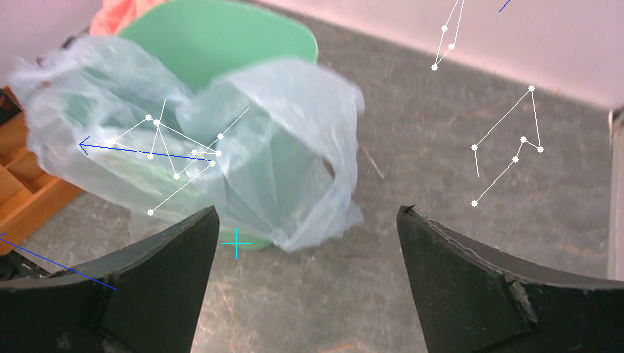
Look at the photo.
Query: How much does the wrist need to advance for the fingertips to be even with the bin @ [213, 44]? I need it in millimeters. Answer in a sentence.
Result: Counting only the direction the gripper points, the bin @ [213, 44] is ahead of the jaw tips by 294 millimetres.
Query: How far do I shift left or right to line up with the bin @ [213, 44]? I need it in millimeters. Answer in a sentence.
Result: The side offset from the fingertips to the bin @ [213, 44] works out to 118 millimetres to the left.
